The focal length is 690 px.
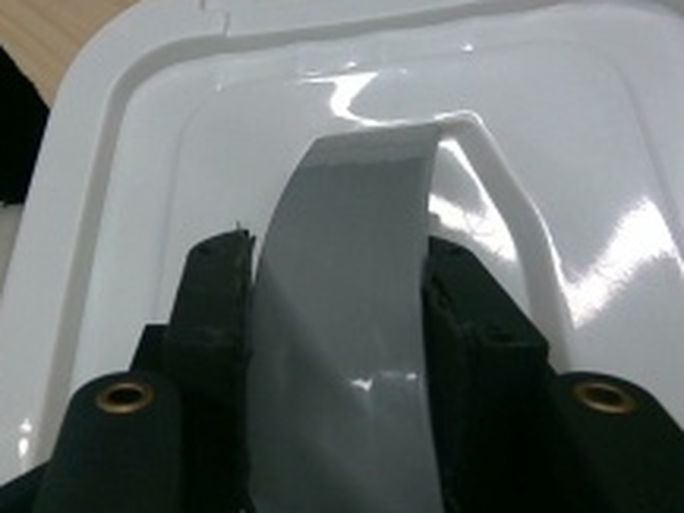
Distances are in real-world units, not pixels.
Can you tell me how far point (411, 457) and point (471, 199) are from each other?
0.120 metres

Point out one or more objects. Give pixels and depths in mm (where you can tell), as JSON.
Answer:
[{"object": "grey strap handle", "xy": [342, 338], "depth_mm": 86}, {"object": "lid", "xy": [669, 209]}]

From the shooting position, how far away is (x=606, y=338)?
16.8cm

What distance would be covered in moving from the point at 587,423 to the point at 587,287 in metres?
0.111

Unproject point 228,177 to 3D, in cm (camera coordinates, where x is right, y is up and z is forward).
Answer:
(-3.4, 2.4, 20.3)

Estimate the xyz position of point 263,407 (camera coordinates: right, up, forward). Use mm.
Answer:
(-10, -19, 84)

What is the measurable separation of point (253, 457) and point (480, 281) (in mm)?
36

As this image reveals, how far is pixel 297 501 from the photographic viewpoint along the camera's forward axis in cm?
8.0

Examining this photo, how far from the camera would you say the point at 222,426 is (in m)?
0.077

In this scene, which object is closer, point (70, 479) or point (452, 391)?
point (70, 479)

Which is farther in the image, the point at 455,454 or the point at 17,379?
the point at 17,379

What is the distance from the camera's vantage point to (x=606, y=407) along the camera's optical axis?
0.073m

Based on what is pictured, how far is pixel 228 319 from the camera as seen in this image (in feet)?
0.263

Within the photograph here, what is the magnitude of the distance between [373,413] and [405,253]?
0.022 m

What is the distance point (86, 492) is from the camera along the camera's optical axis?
0.184ft

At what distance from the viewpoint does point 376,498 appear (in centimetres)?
7.9

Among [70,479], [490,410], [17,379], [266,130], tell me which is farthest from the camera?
[266,130]

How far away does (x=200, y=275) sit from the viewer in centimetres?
9.1
